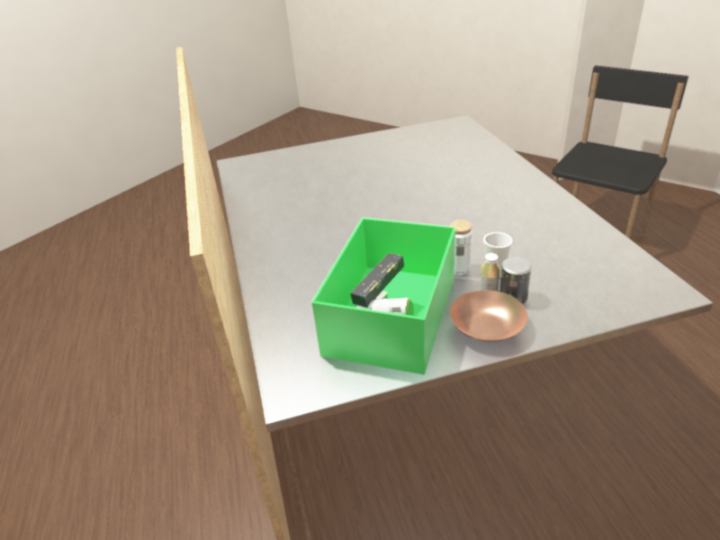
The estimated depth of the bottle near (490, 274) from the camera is 144 cm.
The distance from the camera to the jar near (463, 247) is 152 cm.
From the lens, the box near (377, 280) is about 135 cm away.
